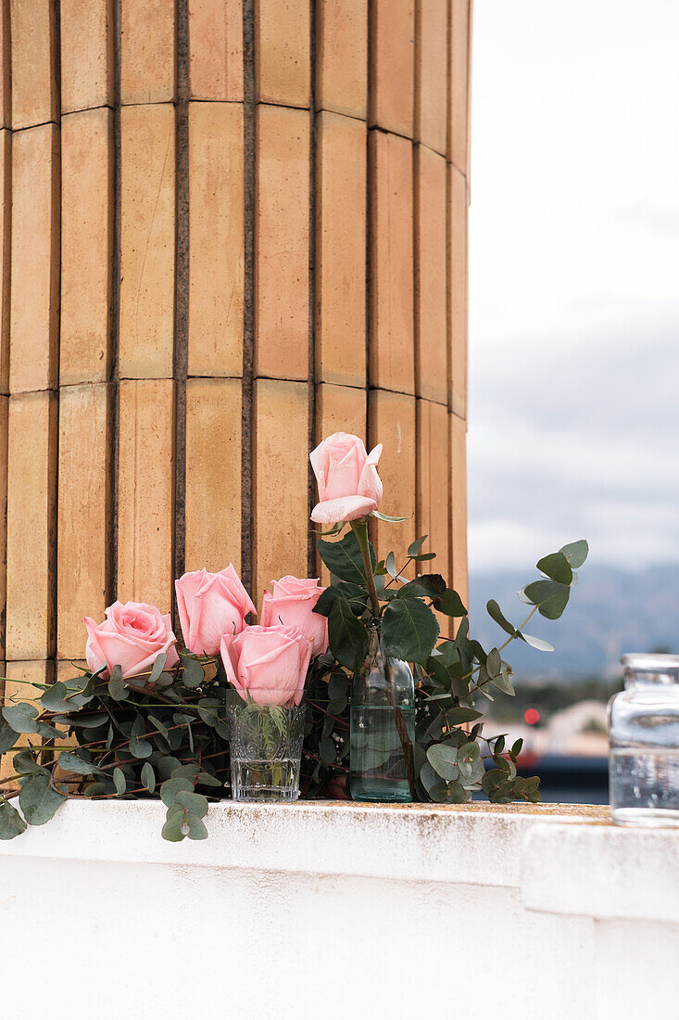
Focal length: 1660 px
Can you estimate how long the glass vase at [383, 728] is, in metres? 0.14 metres
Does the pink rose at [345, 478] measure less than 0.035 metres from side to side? No
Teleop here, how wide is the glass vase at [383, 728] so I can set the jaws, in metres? 0.05 metres
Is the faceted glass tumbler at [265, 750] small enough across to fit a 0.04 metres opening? No
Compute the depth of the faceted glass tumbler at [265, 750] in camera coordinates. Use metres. 1.32 metres
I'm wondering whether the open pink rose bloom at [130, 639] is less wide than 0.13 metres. Yes
